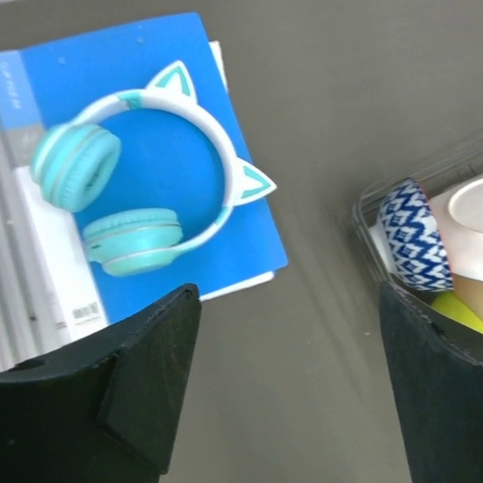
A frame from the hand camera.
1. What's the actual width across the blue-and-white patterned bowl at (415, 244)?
1.9 in
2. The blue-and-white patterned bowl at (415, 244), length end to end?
4.0 in
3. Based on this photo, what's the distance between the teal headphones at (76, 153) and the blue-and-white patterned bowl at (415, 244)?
12.2 in
